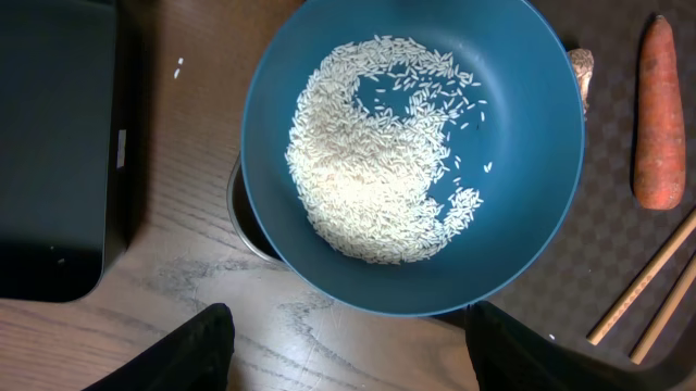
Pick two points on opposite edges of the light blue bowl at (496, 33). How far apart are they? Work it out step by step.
Actual size ≈ 19.9 cm
Opposite edges: (241, 158), (582, 158)
Size in the image = 582 - 241 = 341 px
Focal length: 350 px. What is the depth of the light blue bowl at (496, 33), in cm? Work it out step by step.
Distance from the camera = focal length · actual size / size in the image = 350 · 19.9 / 341 = 20.4 cm
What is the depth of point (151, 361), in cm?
6.3
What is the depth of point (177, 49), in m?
0.23
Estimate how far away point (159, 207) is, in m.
0.24
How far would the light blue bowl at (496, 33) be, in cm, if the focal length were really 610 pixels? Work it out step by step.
Distance from the camera = focal length · actual size / size in the image = 610 · 19.9 / 341 = 35.6 cm
